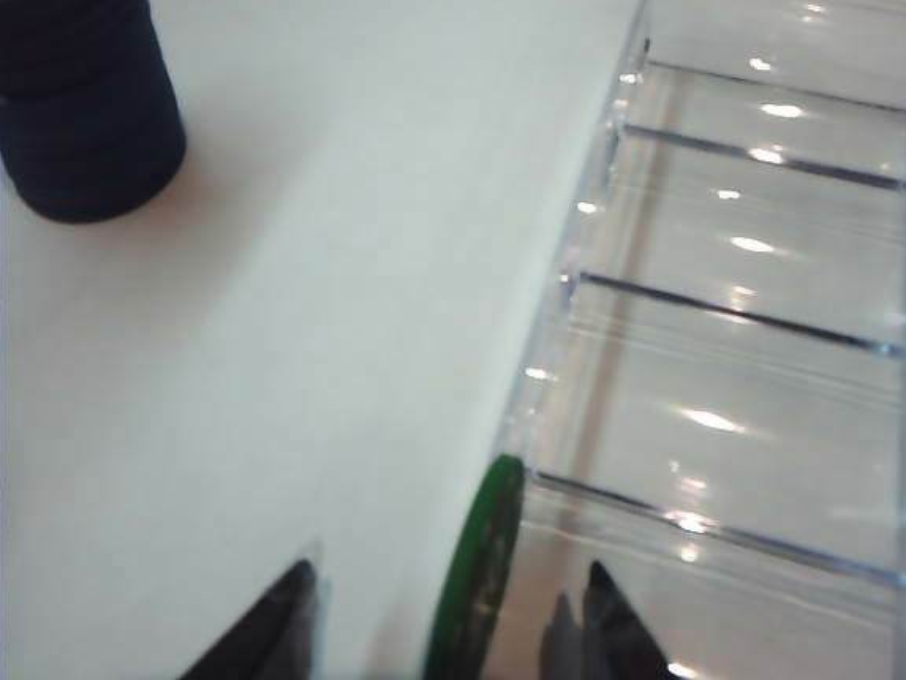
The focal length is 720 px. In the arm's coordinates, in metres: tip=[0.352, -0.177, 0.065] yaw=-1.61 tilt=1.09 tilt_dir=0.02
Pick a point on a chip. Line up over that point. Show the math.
Chip: pixel (478, 560)
Where the gripper would land: (447, 589)
Gap right in the picture ≈ 0.005 m
Gap up in the picture ≈ 0.002 m
Picture right, in the arm's axes = (cos(yaw), sin(yaw)) = (cos(-1.61), sin(-1.61)) = (-0.039, -0.999)
Picture up, in the arm's axes = (-sin(yaw), cos(yaw)) = (0.999, -0.039)
Move = gap right × picture right + gap up × picture up = 0.005 × (-0.039, -0.999) + 0.002 × (0.999, -0.039) = (0.002, -0.005) m
Target = tip + move = (0.352, -0.177) + (0.002, -0.005) = (0.354, -0.182) m
Length of the move = √(0.002² + (-0.005)²) = 0.005 m
Lined up to begin with (within 0.02 m)? 0.005 < 0.02, so yes
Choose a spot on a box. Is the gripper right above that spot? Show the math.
Box: pixel (758, 364)
Where the gripper would land: (447, 589)
Gap right in the picture ≈ 0.053 m
Gap up in the picture ≈ 0.050 m
Picture right, in the arm's axes = (cos(yaw), sin(yaw)) = (cos(-1.61), sin(-1.61)) = (-0.039, -0.999)
Picture up, in the arm's axes = (-sin(yaw), cos(yaw)) = (0.999, -0.039)
Move = gap right × picture right + gap up × picture up = 0.053 × (-0.039, -0.999) + 0.050 × (0.999, -0.039) = (0.048, -0.055) m
Target = tip + move = (0.352, -0.177) + (0.048, -0.055) = (0.400, -0.232) m
Length of the move = √(0.048² + (-0.055)²) = 0.073 m
Lined up (within 0.02 m)? 0.073 ≥ 0.02, so no
